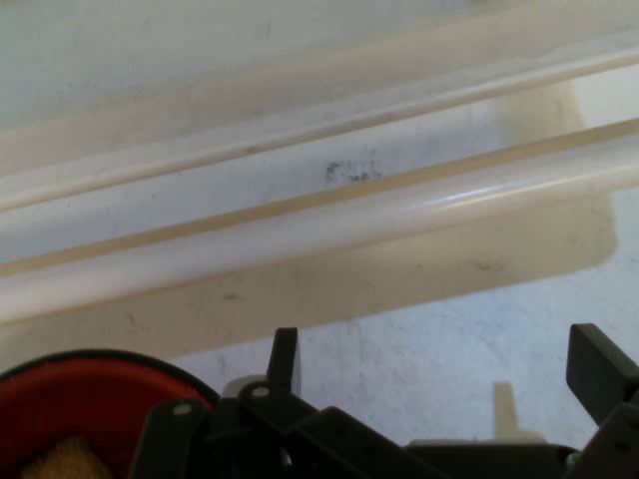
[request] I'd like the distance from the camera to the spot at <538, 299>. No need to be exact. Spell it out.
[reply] Eleven inches
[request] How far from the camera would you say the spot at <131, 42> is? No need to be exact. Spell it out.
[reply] Thirteen inches
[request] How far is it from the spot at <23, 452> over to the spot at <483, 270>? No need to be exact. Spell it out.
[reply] Eight inches
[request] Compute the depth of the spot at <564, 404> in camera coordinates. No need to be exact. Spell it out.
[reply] Ten inches
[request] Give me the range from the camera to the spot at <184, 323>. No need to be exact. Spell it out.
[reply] Eleven inches
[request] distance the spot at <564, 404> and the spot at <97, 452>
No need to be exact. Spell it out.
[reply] Eight inches
